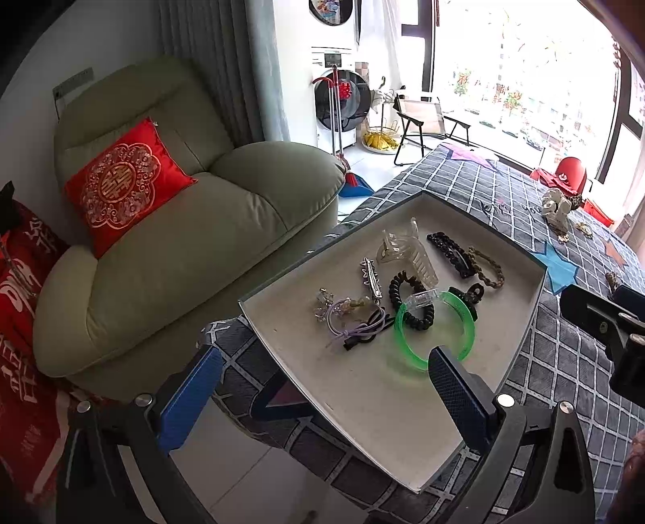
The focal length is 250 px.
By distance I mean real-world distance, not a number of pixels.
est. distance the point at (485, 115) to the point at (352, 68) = 119.1 cm
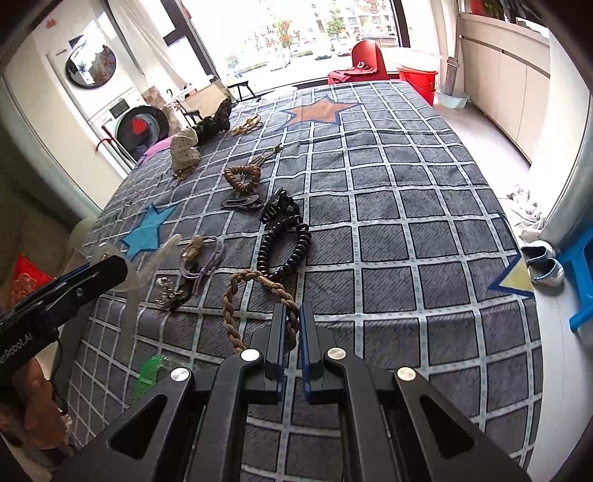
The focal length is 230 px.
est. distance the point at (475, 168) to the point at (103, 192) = 148.8 cm
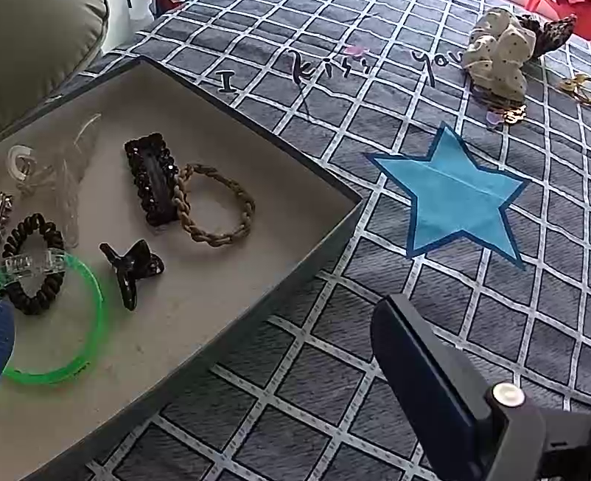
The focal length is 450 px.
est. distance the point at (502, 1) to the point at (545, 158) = 31.9 cm
